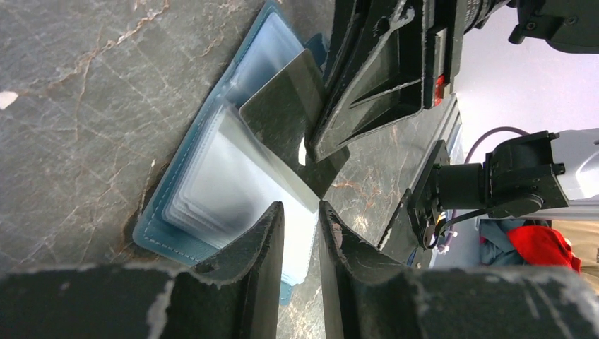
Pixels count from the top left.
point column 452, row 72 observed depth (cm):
19
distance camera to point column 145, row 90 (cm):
13
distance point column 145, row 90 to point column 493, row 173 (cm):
38
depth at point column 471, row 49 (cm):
59
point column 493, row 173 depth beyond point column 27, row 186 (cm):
27
